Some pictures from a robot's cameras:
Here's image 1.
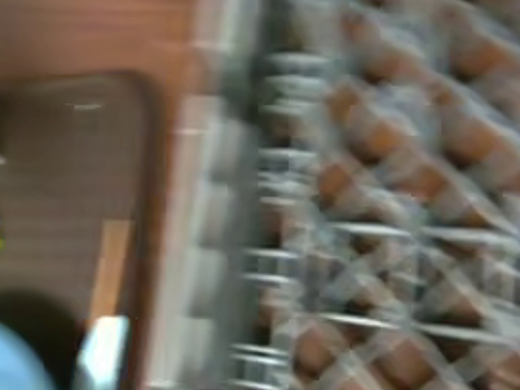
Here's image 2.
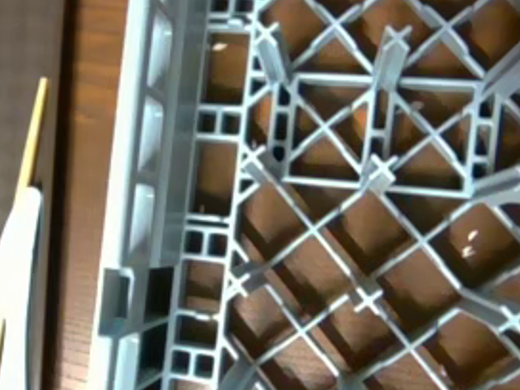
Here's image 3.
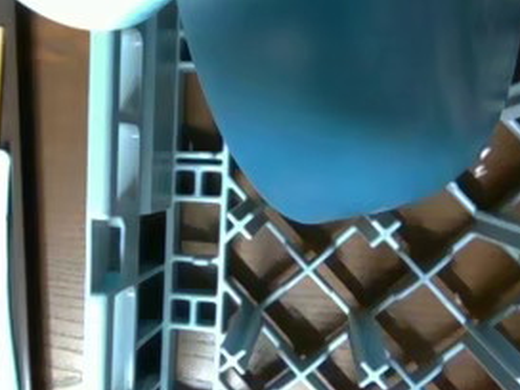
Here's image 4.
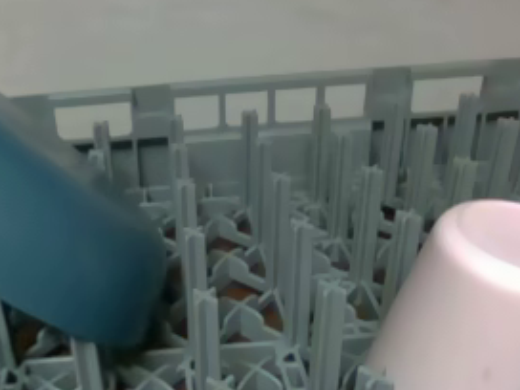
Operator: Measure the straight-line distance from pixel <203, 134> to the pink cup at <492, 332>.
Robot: roughly 12.8 inches
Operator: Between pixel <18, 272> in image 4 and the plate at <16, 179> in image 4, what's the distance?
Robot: roughly 1.4 inches
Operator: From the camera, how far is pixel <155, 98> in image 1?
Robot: roughly 18.8 inches
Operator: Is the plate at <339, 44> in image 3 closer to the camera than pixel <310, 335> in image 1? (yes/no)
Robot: yes
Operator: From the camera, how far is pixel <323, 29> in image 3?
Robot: roughly 5.3 inches
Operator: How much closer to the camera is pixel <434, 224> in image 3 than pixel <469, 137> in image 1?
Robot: 3.0 inches
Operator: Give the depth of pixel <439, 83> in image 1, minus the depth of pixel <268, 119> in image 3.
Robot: 10.2 inches
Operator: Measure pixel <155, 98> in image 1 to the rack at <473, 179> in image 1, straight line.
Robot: roughly 9.1 inches
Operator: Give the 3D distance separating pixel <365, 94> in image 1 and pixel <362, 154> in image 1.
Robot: roughly 1.5 inches
